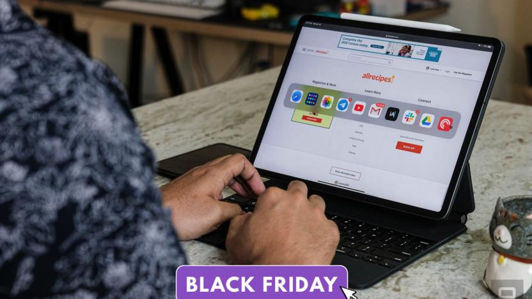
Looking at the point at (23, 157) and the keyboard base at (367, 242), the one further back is the keyboard base at (367, 242).
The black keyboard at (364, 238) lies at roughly 4.1 ft from the camera.
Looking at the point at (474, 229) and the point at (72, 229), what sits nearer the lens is the point at (72, 229).
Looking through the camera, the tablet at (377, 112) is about 4.4 ft away.
